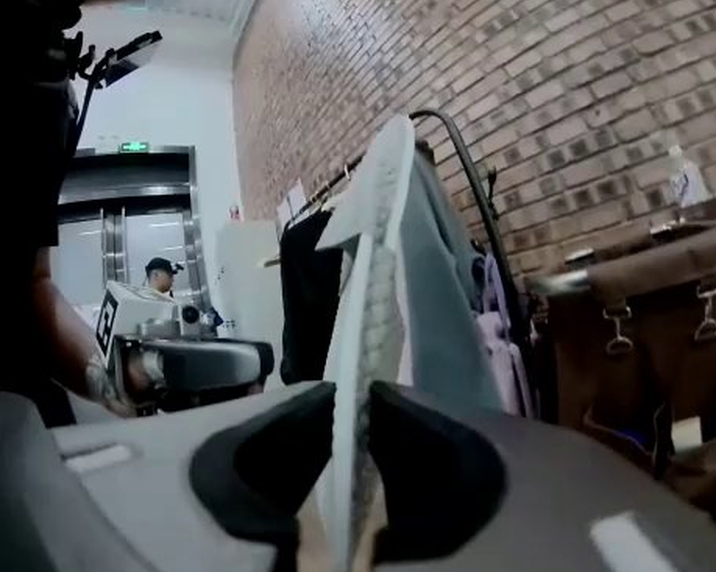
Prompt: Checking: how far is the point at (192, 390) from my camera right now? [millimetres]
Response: 140 millimetres.

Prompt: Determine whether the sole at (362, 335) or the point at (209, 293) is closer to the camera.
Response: The sole at (362, 335).

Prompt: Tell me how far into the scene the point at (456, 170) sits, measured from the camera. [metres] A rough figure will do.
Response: 0.69 metres.

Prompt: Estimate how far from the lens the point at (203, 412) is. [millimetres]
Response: 66 millimetres.

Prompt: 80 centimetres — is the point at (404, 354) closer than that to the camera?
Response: Yep.

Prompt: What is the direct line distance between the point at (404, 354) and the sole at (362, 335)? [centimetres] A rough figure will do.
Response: 32 centimetres.

